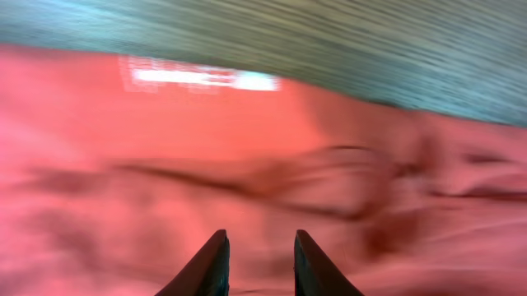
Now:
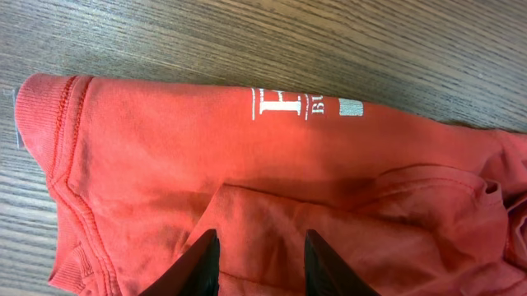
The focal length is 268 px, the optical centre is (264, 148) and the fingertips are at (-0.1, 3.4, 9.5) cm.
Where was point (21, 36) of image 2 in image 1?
out of view
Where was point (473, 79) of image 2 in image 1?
[458, 53]
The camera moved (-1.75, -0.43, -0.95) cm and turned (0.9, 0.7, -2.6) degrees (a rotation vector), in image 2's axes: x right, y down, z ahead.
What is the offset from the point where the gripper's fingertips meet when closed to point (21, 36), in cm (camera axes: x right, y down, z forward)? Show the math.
Match in image 1: out of view, so can't triangulate
Depth by eye: about 13.1 cm
Right of the camera = (x - centre x) * depth / focal length = (21 - 264) * 13.1 / 268 = -11.9 cm
Down from the camera = (y - centre y) * depth / focal length = (36 - 148) * 13.1 / 268 = -5.5 cm
From the fingertips = (right, down, depth) - fingertips = (-11.9, -5.5, 13.1) - (-0.1, 3.4, 9.5) = (-11.8, -8.9, 3.6) cm
Between the fingers? no
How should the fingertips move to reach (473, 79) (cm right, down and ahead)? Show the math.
Match in image 1: (458, 53)
Lens distortion: small
With the camera's turn undone = (458, 53) rotated by (-0.9, -0.7, 2.6) degrees = (456, 67)
Disparity in x = 456 - 473 = -17 px
Pixels from centre = 456 - 264 = 192 px
Depth = (focal length * move right - pixels from centre * move ahead) / disparity = (268 * (-1.75) - 192 * (-0.95)) / (-17) = (-469 - (-182.4)) / (-17) = -286.6 / (-17) = 16.9 cm
Right of the camera = (x - centre x) * depth / focal length = (473 - 264) * 16.9 / 268 = 13.2 cm
Down from the camera = (y - centre y) * depth / focal length = (79 - 148) * 16.9 / 268 = -4.4 cm
From the fingertips = (right, down, depth) - fingertips = (13.2, -4.4, 16.9) - (-0.1, 3.4, 9.5) = (13.3, -7.8, 7.4) cm
Between the fingers? no
